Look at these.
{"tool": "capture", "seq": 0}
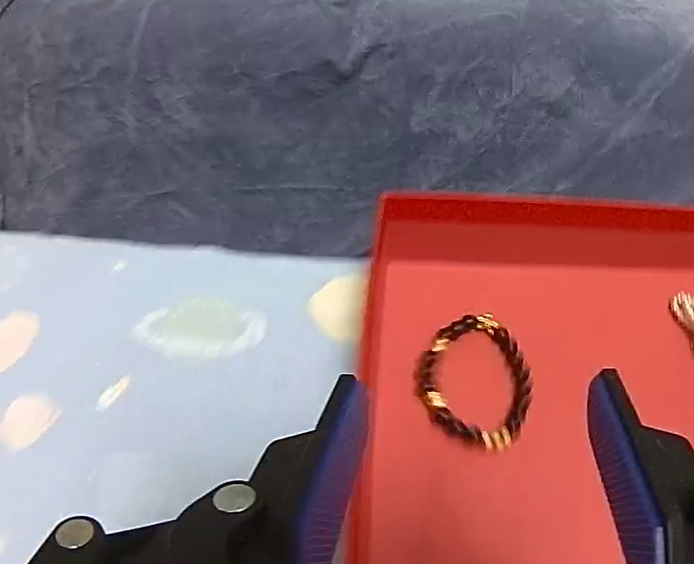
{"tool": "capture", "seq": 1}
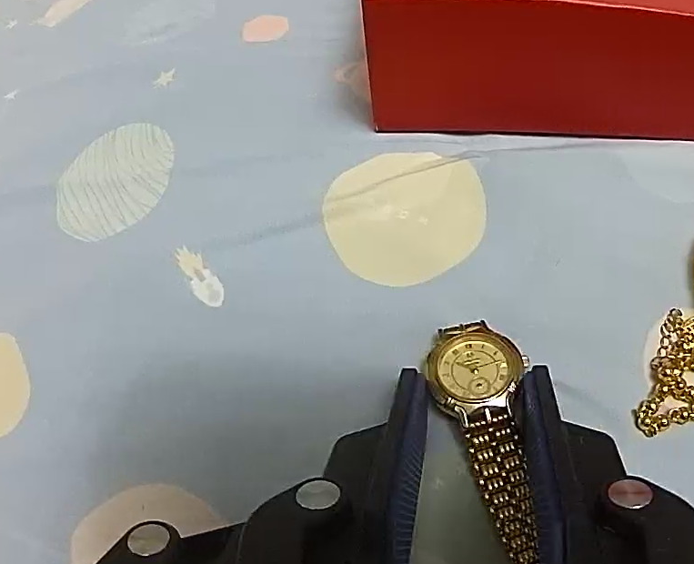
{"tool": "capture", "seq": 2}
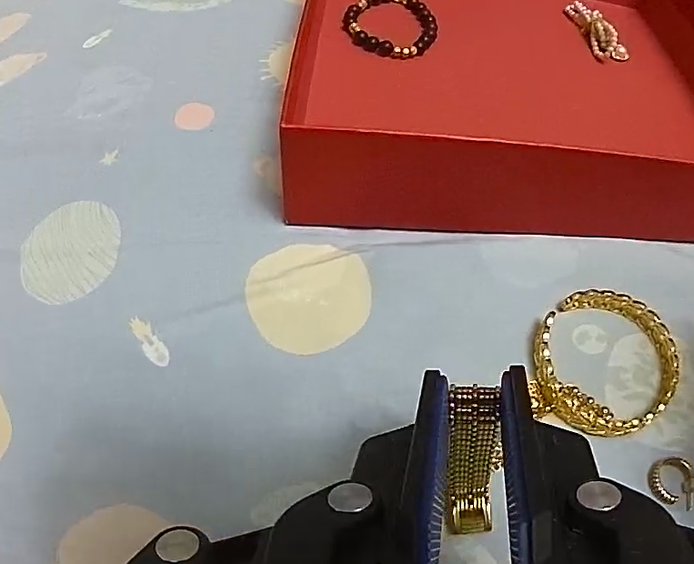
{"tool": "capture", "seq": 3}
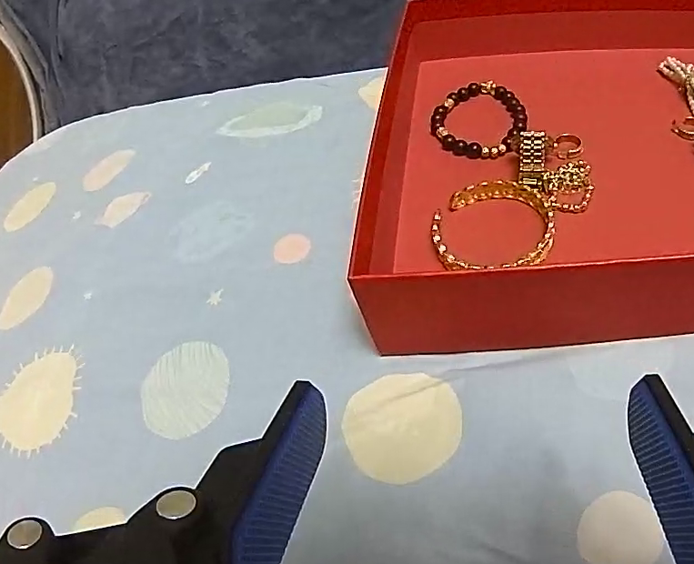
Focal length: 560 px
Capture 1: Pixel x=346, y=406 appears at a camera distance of 13 cm.
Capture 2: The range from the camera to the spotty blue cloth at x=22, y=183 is 23 cm.
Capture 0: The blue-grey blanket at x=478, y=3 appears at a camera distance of 63 cm.
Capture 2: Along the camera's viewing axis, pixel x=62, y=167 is 23 cm out.
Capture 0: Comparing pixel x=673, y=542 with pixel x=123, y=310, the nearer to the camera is pixel x=673, y=542.
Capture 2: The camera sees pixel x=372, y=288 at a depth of 20 cm.
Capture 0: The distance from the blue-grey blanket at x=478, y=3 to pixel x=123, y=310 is 56 cm.
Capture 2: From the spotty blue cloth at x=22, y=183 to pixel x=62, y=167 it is 2 cm.
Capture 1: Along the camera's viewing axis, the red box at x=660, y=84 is 14 cm out.
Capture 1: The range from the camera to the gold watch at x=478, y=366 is 12 cm.
